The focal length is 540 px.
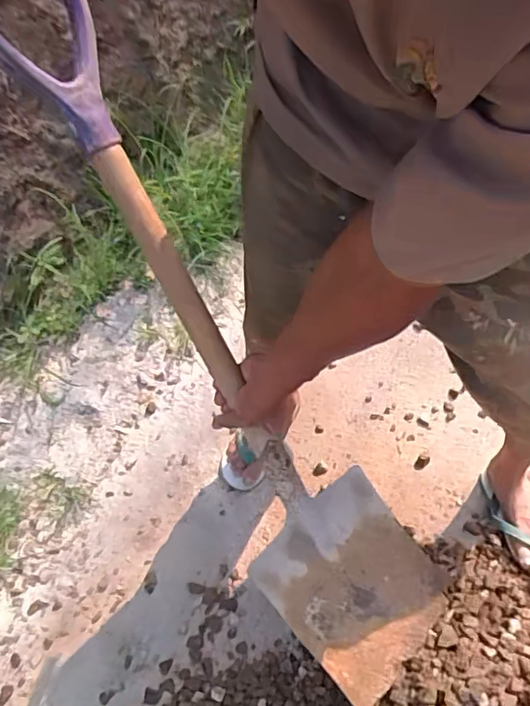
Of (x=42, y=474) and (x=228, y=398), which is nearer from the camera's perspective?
(x=228, y=398)

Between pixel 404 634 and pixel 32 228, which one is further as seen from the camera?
pixel 32 228

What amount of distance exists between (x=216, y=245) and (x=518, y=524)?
1001 millimetres

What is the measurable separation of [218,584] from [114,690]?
0.265m

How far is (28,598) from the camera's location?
1096 mm

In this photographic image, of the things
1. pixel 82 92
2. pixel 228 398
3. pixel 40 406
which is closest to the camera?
pixel 82 92

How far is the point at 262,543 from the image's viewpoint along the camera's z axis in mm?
1081

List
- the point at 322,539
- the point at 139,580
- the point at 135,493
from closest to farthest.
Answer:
the point at 322,539 → the point at 139,580 → the point at 135,493

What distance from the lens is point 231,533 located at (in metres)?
1.095

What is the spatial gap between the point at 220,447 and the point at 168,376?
0.252m

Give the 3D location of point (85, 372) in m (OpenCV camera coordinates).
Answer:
(-0.431, 0.058, 1.361)

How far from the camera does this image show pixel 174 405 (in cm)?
131.5

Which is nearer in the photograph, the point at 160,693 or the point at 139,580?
the point at 160,693

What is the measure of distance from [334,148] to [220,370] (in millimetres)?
277

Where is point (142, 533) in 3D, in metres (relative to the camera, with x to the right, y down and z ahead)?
(-0.261, 0.391, 1.146)

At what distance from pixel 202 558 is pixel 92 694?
313 millimetres

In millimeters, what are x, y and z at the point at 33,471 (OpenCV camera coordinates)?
(-520, 276, 1246)

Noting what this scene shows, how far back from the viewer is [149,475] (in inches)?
48.15

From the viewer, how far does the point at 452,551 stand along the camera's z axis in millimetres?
1008

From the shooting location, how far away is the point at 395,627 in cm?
76.8

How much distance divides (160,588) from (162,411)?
1.366ft

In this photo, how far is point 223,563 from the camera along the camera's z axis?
1.065 meters

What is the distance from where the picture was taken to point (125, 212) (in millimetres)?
608
